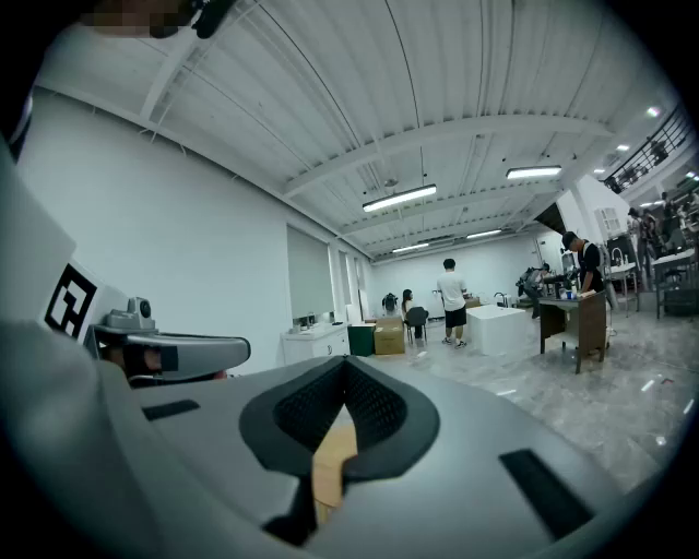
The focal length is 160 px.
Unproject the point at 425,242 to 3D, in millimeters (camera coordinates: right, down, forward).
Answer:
(2338, -1024, 4711)

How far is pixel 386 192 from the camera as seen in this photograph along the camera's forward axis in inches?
104.42

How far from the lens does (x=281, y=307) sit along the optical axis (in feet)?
6.672

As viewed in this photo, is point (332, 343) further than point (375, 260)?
No

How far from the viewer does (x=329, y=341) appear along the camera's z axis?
80.54 inches

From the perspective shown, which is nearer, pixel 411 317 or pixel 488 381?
pixel 488 381

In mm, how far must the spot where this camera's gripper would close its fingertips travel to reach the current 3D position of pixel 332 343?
2183

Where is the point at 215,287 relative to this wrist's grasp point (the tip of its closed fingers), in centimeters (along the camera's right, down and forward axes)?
(-124.7, 5.3, 120.5)

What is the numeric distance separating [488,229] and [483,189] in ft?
7.000

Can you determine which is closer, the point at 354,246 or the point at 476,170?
the point at 476,170

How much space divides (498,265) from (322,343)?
17.921ft

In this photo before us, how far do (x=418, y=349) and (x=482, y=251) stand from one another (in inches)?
150.31

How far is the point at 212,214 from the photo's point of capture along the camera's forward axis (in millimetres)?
1347

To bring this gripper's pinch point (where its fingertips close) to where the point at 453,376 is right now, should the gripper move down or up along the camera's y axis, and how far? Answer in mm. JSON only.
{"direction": "down", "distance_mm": 1167}

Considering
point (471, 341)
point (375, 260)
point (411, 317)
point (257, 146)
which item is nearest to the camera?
point (257, 146)

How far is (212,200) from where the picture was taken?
134.7cm

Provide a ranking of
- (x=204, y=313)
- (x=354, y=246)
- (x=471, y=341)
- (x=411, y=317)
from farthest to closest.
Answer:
(x=354, y=246) > (x=411, y=317) > (x=471, y=341) > (x=204, y=313)

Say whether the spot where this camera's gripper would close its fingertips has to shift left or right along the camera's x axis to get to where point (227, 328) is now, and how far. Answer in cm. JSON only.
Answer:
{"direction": "left", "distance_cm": 115.0}

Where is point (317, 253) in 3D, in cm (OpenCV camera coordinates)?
(-65.0, -47.1, 336.6)

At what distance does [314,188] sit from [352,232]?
153.9 centimetres

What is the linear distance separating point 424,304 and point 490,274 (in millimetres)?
2305

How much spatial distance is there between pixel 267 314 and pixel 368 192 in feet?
7.995

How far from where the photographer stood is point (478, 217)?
147.48 inches

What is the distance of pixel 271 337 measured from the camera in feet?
5.844

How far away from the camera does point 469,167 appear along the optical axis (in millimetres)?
1984

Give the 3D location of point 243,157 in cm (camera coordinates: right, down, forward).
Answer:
(-123.5, -139.1, 148.7)

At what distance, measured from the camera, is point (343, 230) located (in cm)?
379.2
